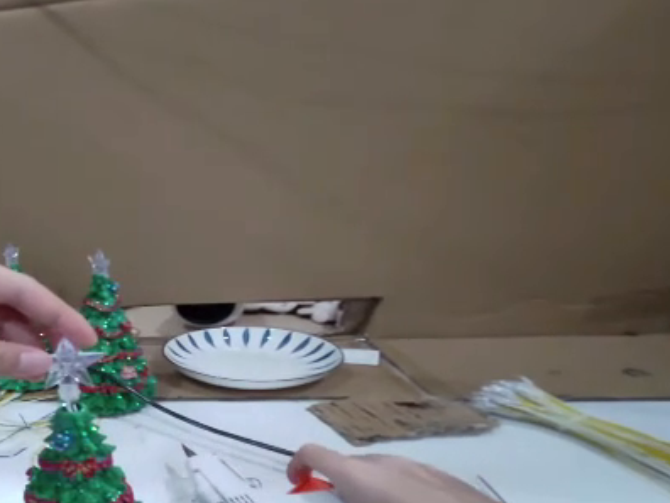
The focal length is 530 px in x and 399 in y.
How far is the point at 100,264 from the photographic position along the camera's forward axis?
45.9 cm

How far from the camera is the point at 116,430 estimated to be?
0.437 meters

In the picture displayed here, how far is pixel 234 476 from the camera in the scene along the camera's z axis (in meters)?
0.338

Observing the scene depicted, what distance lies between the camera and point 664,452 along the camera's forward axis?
1.682 ft

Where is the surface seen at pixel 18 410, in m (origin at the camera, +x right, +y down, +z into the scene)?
(-0.270, 0.182, 0.446)

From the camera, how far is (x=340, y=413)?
0.524m

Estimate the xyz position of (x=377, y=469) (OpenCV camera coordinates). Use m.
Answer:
(0.034, 0.153, 0.317)

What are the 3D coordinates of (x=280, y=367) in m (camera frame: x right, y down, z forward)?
(-0.036, 0.151, 0.611)

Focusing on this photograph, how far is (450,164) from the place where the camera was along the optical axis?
0.758 meters

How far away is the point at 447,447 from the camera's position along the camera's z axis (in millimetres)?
486

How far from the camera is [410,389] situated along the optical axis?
0.598m

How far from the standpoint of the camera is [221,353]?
0.628 m
